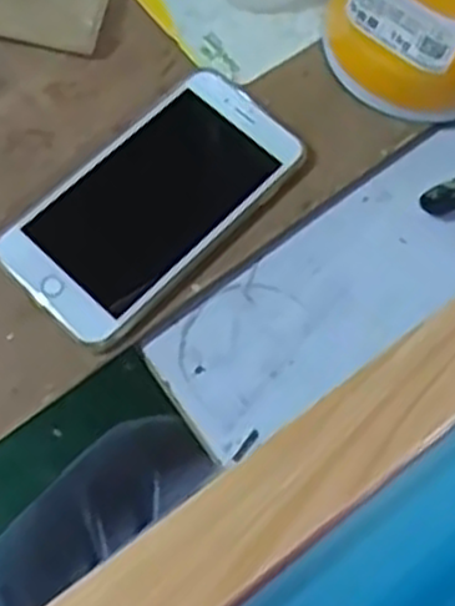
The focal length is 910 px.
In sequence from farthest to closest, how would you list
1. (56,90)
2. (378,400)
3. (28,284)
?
(56,90)
(28,284)
(378,400)

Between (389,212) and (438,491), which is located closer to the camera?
(438,491)

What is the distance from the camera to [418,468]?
0.309 metres

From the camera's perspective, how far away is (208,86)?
483 millimetres

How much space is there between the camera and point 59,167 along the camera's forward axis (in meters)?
0.459

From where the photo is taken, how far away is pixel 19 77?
0.481 meters

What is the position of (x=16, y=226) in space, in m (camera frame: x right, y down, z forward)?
(-0.104, -0.038, 0.442)

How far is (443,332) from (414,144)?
0.724 ft

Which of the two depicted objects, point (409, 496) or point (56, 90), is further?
point (56, 90)

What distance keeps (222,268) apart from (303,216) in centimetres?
5.3

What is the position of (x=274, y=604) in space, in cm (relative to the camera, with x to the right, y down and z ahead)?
(1.4, 9.1, 28.8)

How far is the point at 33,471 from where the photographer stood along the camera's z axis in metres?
0.494

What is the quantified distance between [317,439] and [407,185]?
24.2 cm

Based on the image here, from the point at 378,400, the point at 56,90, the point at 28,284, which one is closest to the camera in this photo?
the point at 378,400

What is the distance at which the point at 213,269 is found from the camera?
0.454m

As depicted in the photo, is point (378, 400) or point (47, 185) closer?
point (378, 400)

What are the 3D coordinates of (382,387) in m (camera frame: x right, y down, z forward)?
(0.048, 0.025, 0.290)

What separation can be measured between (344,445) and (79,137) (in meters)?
0.254

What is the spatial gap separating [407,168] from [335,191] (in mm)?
43

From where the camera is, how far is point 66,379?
1.400ft

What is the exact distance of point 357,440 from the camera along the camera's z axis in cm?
28.2

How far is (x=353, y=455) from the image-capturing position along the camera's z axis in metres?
0.280
